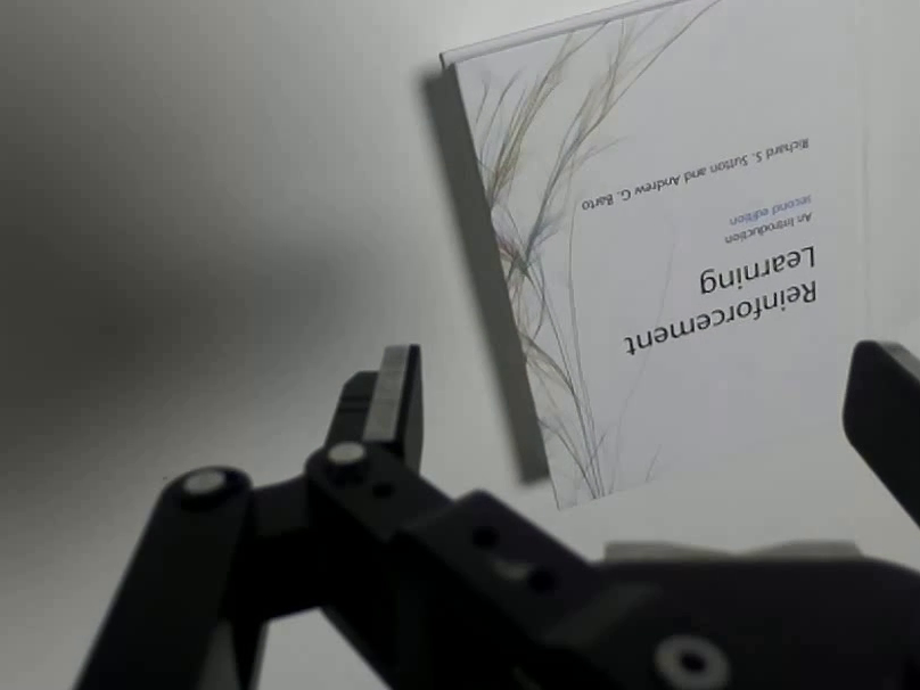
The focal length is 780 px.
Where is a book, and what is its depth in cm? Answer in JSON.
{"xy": [665, 118], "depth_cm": 33.6}
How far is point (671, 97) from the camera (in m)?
0.333
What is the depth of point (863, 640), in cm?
7.7
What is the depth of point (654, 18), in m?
0.318
